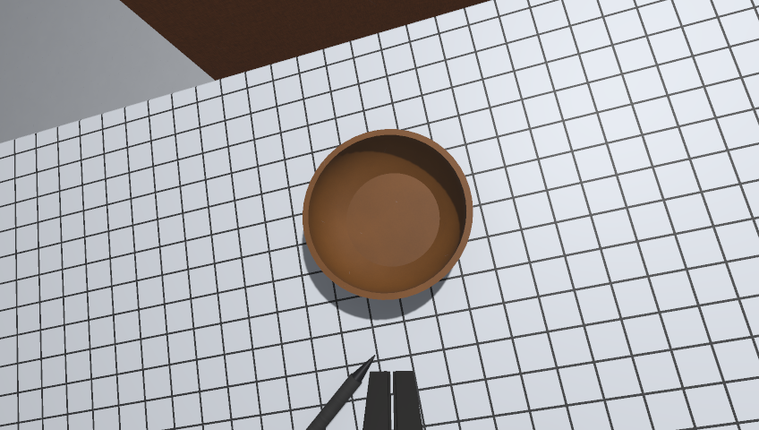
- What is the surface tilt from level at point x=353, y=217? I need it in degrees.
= 0
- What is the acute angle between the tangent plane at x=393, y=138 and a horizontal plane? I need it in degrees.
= 77
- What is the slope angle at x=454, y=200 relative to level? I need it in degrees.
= 52
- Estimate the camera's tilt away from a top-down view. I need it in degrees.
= 15
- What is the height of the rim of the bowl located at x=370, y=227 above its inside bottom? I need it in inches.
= 1.2
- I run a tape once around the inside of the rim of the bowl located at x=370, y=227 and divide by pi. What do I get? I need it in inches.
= 4.2
